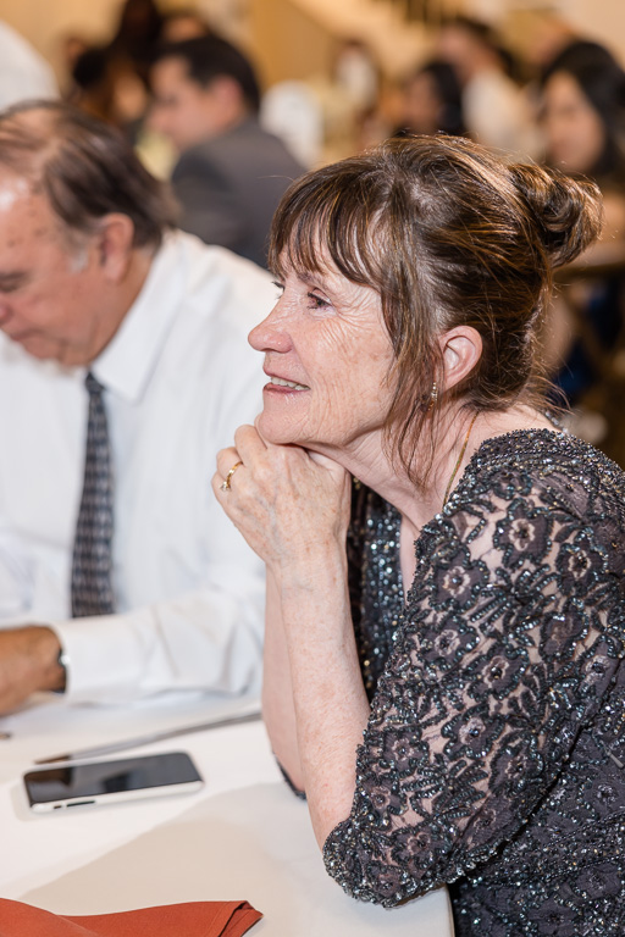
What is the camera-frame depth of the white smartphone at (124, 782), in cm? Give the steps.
Opposite edges: (26, 792), (197, 769)
True size across the view ~ 21.2 cm
Size in pixels = sqrt((197 - 26)**2 + (792 - 769)**2) = 173 px
Focal length ~ 1080 px
Depth = focal length * true size / size in pixels = 1080 * 21.2 / 173 = 132.3 cm
